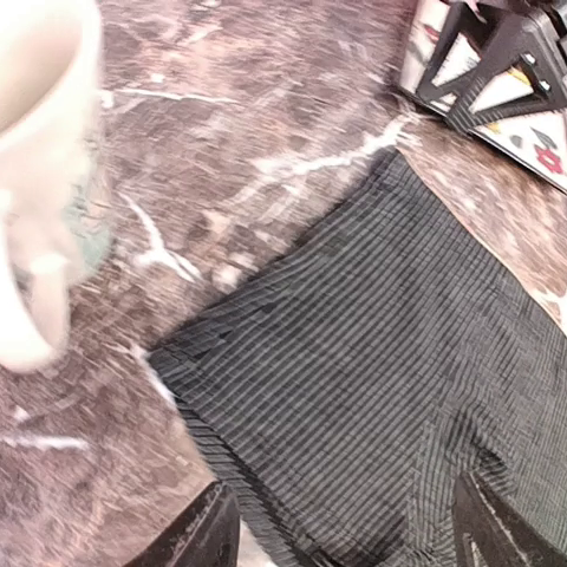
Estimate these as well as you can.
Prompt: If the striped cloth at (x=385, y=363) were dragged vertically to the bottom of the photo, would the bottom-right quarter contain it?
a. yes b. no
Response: a

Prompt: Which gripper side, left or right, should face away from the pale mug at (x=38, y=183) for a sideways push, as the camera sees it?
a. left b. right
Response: b

